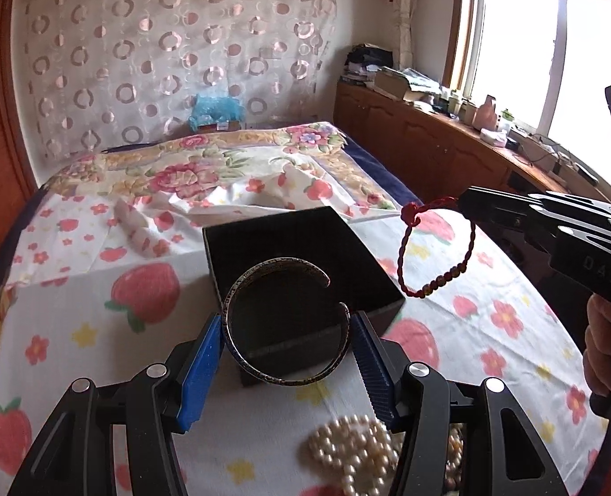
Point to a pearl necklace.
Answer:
(351, 453)

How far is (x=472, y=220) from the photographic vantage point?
138mm

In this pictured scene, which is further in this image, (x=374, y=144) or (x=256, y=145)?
(x=374, y=144)

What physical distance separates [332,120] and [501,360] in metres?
2.28

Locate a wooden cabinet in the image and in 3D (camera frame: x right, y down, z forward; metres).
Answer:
[443,146], at (0.763, -0.551, 1.289)

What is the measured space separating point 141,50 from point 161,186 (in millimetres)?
1215

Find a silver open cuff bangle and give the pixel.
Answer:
[284, 372]

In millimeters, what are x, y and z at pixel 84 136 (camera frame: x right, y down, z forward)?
(-1534, -795, 1327)

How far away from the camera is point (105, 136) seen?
4.673ft

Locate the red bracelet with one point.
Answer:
(435, 252)

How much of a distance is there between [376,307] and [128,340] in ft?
0.71

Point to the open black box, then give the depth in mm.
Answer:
[378,274], 216 mm

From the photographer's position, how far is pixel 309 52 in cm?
165.1

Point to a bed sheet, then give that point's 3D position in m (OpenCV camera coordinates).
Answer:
(66, 315), at (-0.238, 0.068, 0.190)

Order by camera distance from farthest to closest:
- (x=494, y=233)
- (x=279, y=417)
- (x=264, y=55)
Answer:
(x=264, y=55), (x=494, y=233), (x=279, y=417)

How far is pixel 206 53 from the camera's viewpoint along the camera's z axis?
4.640 feet

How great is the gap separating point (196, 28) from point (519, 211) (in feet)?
6.55

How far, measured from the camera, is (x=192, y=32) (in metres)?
1.26

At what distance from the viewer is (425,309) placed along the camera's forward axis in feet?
0.85

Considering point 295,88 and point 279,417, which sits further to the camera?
point 295,88

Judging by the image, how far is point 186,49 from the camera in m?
1.33

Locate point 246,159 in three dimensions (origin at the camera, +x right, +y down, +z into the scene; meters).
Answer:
(-0.242, -0.369, 1.069)

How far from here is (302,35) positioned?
1538mm
